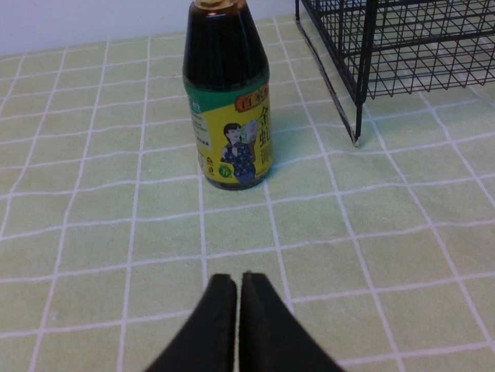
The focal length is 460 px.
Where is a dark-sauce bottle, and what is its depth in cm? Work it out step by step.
Pixel: (228, 98)
Opposite edges: (187, 96), (268, 93)
Size in the image = sqrt((268 - 187)^2 + (96 - 93)^2) = 81 px
True size: about 5.1 cm
Depth = focal length * true size / size in the image = 460 * 5.1 / 81 = 29.0 cm
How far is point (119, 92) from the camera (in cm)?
45.2
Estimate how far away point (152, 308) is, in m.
0.27
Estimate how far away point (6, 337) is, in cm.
26.6
